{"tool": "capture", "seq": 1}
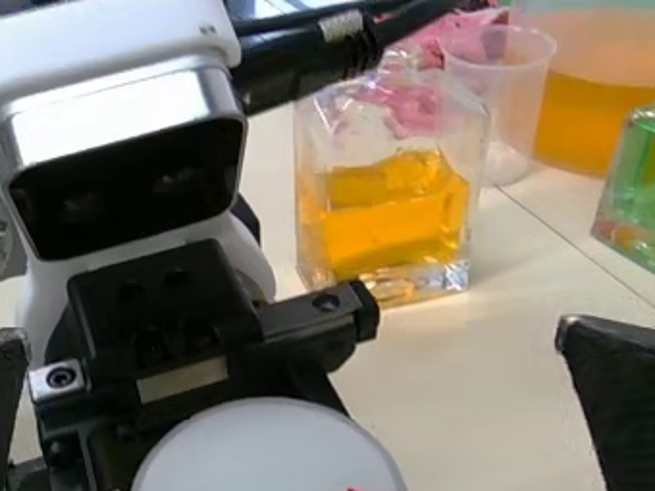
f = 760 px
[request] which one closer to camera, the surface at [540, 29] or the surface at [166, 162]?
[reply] The surface at [166, 162]
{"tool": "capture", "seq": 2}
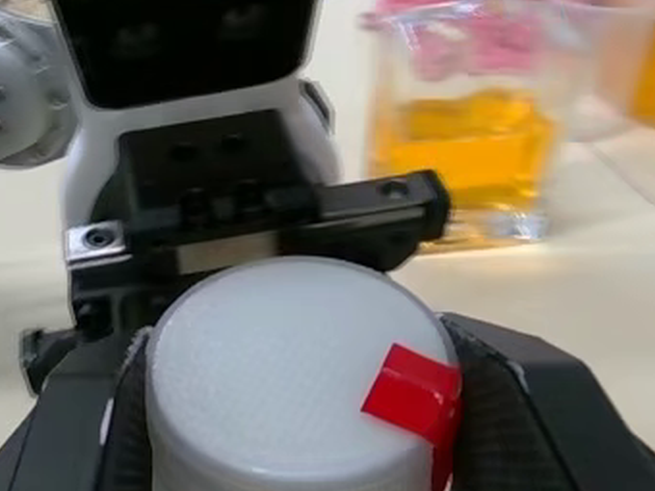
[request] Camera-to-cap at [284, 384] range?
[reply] Approx. 3.3 inches
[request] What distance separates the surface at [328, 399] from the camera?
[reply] Approx. 3.3 inches
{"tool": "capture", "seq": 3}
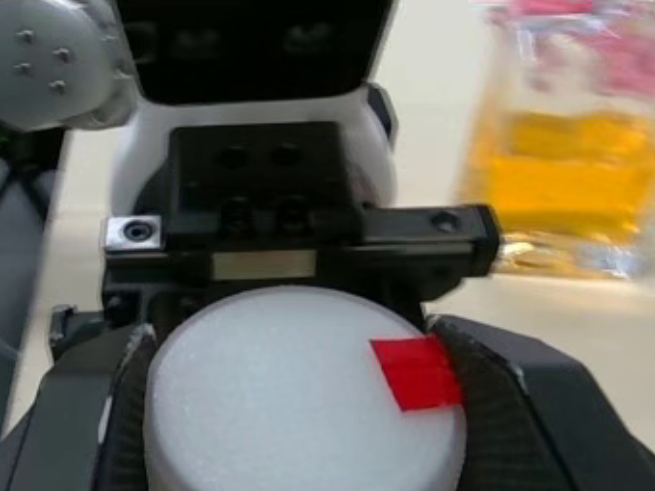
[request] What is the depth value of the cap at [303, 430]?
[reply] Approx. 3.3 inches
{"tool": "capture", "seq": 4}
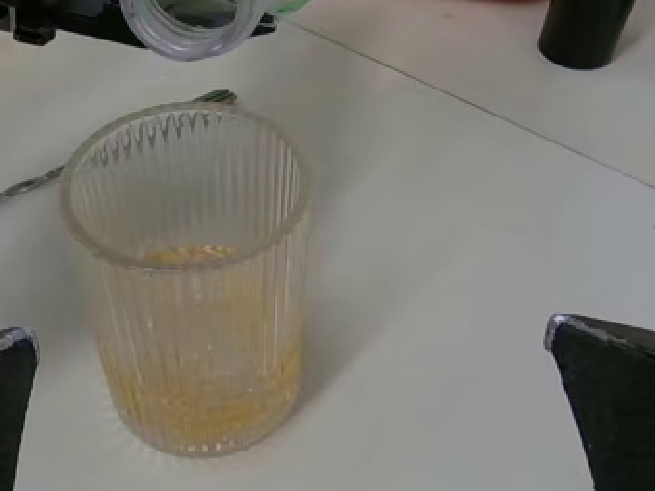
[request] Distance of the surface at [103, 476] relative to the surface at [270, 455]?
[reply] Approx. 2.2 inches
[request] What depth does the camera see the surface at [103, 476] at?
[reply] Approx. 9.3 inches
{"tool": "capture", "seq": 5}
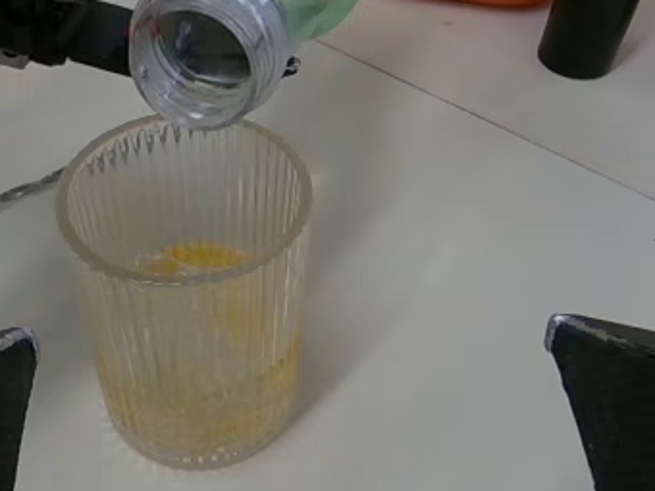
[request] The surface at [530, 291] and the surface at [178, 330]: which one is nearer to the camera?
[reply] The surface at [178, 330]
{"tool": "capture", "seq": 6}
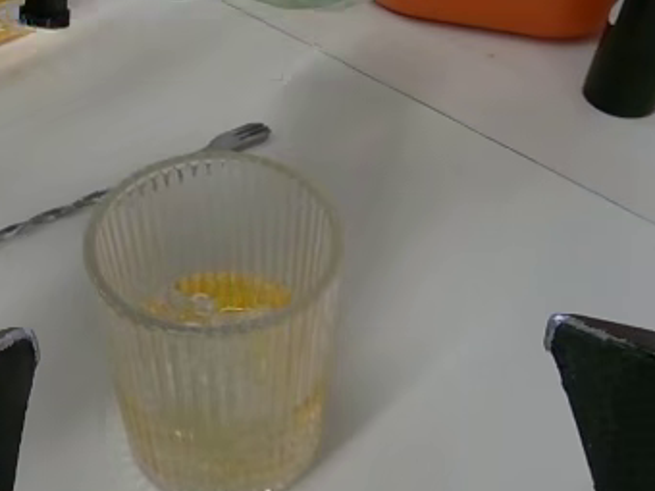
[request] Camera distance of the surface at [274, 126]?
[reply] Approx. 15.1 inches
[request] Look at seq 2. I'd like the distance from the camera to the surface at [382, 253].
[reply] Approx. 5.8 inches
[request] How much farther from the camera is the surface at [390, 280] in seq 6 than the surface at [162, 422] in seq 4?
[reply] 3.2 inches
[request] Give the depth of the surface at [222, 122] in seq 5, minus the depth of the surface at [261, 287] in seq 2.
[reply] 4.2 inches
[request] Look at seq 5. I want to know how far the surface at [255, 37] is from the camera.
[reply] Approx. 7.5 inches
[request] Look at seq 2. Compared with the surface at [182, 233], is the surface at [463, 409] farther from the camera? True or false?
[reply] False
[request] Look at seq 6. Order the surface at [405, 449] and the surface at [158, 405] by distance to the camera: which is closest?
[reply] The surface at [158, 405]
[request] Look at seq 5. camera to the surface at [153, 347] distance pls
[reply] Approx. 7.6 inches
